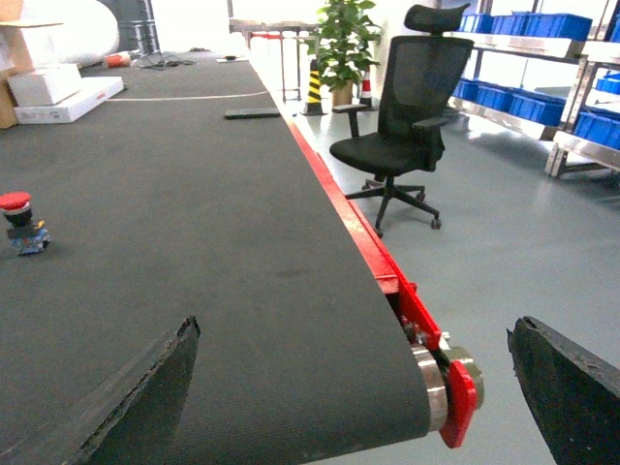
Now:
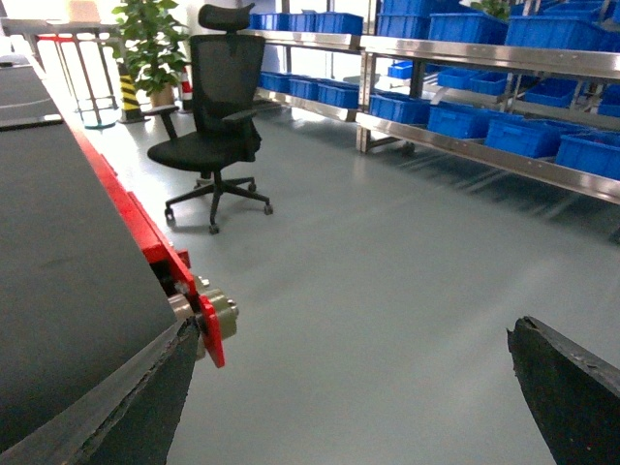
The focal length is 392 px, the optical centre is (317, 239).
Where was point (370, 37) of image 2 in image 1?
[597, 43]
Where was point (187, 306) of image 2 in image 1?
[433, 363]
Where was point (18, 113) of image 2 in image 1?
[243, 104]
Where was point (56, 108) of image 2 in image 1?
[273, 101]
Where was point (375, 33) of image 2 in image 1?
[606, 38]
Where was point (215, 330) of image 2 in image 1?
[470, 405]
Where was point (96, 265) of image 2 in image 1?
[330, 286]
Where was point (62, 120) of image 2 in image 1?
[279, 114]
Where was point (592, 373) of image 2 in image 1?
on the gripper
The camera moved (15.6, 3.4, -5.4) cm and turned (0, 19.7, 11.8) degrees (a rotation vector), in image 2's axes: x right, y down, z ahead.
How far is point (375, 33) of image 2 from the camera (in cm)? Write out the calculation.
In image 1: (606, 38)
Lens distortion: small
Without the rotation = (606, 38) rotated by (0, -19.7, -11.8) degrees = (398, 33)
Parallax in x = 398 − 375 = 23 px
Pixels from centre = 398 − 317 = 81 px
Depth = (focal length × move right − pixels from centre × move ahead) / parallax = (392 × 15.6 − 81 × (-5.4)) / 23 = (6115.2 − (-437.4)) / 23 = 6552.6 / 23 = 284.9 cm
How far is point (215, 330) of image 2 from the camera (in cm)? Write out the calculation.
In image 1: (470, 405)
Lens distortion: small
Without the rotation = (470, 405) rotated by (0, -19.7, -11.8) degrees = (357, 373)
Parallax in x = 357 − 215 = 142 px
Pixels from centre = 357 − 317 = 40 px
Depth = (focal length × move right − pixels from centre × move ahead) / parallax = (392 × 15.6 − 40 × (-5.4)) / 142 = (6115.2 − (-216)) / 142 = 6331.2 / 142 = 44.6 cm
